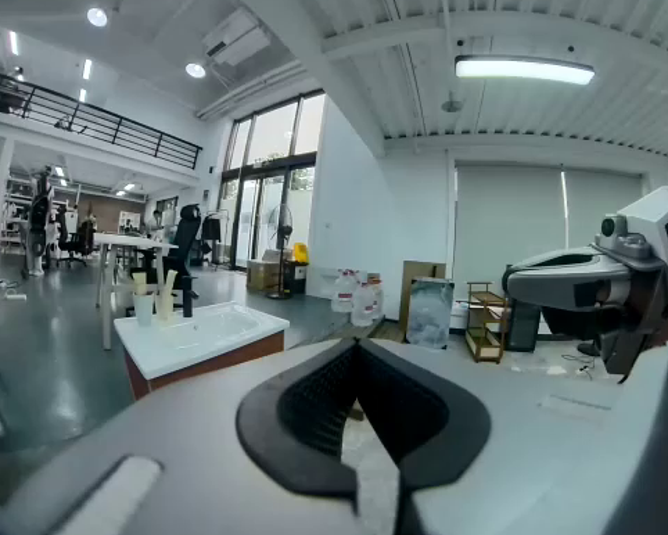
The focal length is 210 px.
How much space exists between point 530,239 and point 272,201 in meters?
4.91

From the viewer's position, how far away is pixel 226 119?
4.92m

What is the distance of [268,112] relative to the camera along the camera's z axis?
15.035ft

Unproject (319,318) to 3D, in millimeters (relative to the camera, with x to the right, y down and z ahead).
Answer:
(-176, 603, 2479)

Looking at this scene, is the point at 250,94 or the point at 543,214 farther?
the point at 250,94

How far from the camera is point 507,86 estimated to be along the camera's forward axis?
1.22 m

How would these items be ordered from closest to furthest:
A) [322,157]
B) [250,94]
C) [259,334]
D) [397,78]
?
[259,334] → [397,78] → [322,157] → [250,94]

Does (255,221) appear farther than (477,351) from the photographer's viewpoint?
Yes

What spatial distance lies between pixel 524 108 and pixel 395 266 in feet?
9.08

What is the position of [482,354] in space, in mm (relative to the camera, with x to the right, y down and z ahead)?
(1565, 981, 1868)

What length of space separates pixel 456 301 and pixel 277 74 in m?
5.82

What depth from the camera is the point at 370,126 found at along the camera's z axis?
2.36 meters

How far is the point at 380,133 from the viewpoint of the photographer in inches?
104.79

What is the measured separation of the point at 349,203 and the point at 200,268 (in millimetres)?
4017

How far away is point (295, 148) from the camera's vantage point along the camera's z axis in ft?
13.55

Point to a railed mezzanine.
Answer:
(74,119)

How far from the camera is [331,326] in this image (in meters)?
2.26

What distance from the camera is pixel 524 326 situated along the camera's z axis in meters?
1.95
